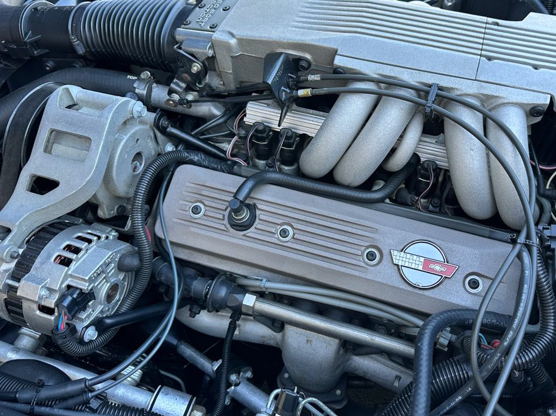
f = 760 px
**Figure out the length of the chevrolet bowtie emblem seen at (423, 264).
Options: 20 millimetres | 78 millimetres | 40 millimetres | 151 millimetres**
78 millimetres

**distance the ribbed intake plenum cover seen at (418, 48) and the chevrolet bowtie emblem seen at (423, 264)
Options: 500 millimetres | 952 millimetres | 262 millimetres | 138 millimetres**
262 millimetres

